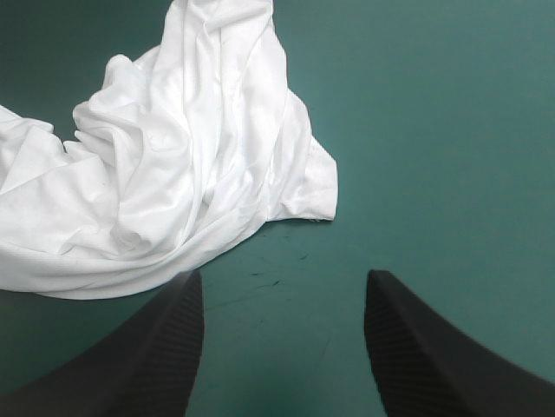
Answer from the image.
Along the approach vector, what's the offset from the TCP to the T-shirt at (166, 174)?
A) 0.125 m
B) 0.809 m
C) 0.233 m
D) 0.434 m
C
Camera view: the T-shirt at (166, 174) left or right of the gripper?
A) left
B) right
A
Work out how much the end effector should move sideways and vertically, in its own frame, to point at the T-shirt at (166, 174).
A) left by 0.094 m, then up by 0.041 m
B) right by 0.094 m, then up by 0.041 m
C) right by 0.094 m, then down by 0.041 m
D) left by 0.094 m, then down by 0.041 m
D
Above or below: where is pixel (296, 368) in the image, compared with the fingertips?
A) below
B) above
A
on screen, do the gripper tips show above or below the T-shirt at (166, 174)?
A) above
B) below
B
